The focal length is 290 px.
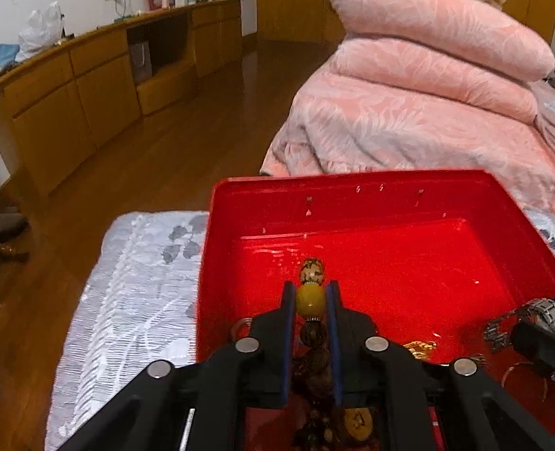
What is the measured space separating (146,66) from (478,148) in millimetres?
1727

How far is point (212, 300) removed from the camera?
0.162 metres

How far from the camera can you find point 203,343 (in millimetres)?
132

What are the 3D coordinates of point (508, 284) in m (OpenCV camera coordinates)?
(0.207, 0.057, 0.197)

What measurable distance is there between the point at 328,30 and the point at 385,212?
3.532 m

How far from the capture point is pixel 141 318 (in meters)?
0.204

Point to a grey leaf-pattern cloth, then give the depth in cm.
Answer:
(131, 308), 21.0 cm

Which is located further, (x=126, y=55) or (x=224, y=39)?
(x=224, y=39)

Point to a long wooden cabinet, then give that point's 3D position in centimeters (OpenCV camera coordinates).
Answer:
(98, 92), at (-92.2, -64.5, 113.8)

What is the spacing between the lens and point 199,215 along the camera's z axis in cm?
28.1

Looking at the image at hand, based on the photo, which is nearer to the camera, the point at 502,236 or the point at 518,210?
the point at 518,210

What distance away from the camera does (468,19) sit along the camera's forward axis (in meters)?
0.449

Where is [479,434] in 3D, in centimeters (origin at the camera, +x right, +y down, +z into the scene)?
(4.1, 4.7, 3.8)

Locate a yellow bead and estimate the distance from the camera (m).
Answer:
(310,299), 0.117 m

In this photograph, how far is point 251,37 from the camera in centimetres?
305.8

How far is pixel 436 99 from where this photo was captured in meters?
0.624

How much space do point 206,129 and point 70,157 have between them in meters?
0.735

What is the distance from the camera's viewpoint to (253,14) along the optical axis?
2976 millimetres

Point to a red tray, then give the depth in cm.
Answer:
(405, 195), 23.4 cm

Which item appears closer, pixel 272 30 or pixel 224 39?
pixel 224 39

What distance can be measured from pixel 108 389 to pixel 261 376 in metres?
0.169
